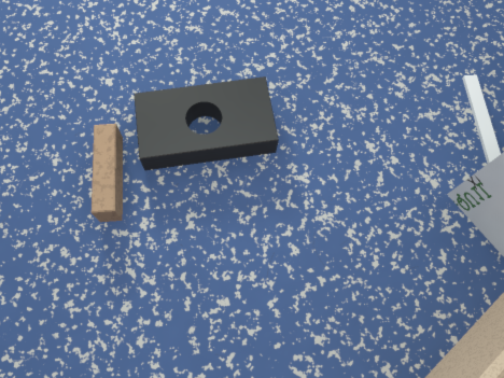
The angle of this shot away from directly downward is 20 deg.
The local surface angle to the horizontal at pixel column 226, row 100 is 0 deg.
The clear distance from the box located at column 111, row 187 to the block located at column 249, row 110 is 0.5 inches.
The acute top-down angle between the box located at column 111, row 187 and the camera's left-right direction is 85 deg.
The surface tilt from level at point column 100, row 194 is 0 deg.
